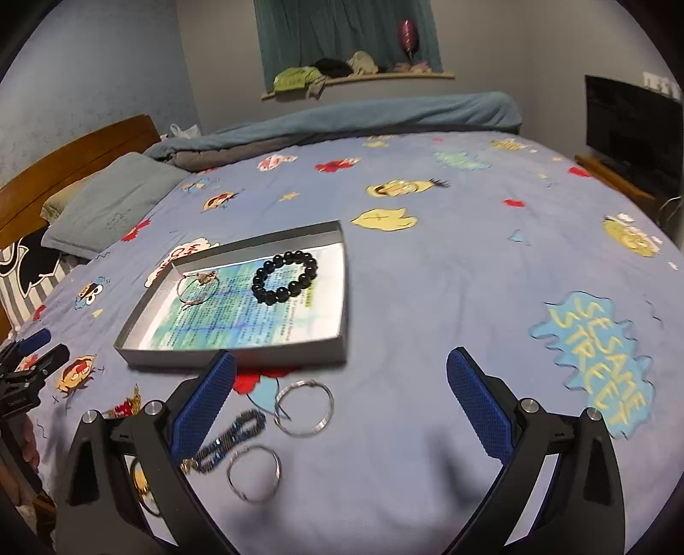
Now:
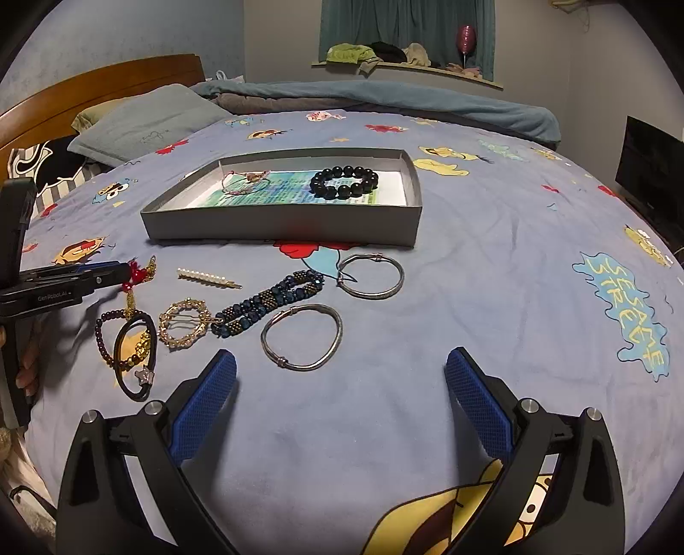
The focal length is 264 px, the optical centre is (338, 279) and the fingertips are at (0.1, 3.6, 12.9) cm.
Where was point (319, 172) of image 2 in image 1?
[260, 268]
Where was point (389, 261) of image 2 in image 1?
[321, 386]
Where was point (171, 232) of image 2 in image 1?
[144, 363]
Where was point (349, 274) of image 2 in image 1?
[285, 410]
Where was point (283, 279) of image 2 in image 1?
[234, 420]
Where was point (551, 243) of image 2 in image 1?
[508, 304]
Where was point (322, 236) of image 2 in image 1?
[262, 365]
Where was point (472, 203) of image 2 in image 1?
[418, 271]
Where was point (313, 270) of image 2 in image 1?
[257, 407]
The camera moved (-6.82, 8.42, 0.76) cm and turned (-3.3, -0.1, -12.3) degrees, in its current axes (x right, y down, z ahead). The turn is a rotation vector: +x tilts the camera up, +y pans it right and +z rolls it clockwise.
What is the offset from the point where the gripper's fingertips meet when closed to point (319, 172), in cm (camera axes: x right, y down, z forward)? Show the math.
In image 1: (260, 268)
Lens distortion: too large to triangulate
Depth by eye ≈ 32.2 cm
Right of the camera ≈ -2.5 cm
Down from the camera ≈ -13.9 cm
From the fingertips = (right, down, depth) − fingertips = (-2.5, -13.9, 32.2) − (0.1, 3.6, 12.9) = (-2.6, -17.5, 19.3) cm
Between the fingers? no
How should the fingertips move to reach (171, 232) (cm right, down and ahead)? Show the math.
In image 1: (144, 363)
Lens distortion: too large to triangulate
Depth by eye ≈ 23.5 cm
Right of the camera ≈ -17.7 cm
Down from the camera ≈ -5.0 cm
From the fingertips = (right, down, depth) − fingertips = (-17.7, -5.0, 23.5) − (0.1, 3.6, 12.9) = (-17.8, -8.6, 10.6) cm
Between the fingers? no
